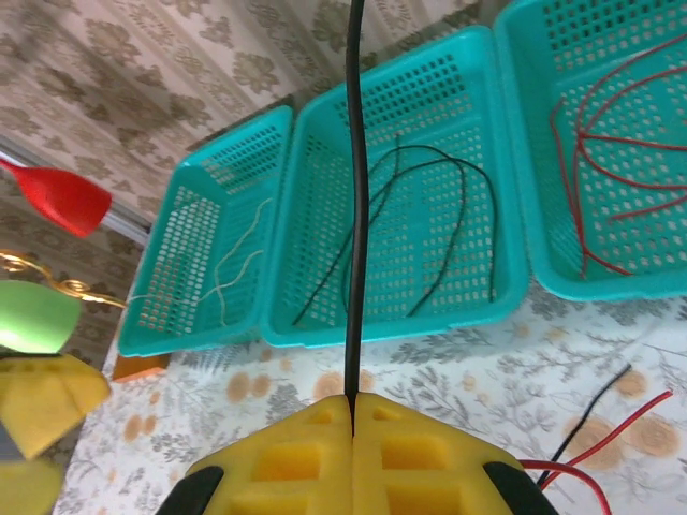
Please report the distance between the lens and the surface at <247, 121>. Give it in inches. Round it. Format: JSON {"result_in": 25}
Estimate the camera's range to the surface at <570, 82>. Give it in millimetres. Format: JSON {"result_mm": 481}
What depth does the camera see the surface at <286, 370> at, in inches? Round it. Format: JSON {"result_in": 21}
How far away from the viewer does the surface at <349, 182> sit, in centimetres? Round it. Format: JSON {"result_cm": 60}
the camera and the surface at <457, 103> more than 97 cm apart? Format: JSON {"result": false}
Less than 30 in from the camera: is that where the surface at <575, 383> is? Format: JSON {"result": true}
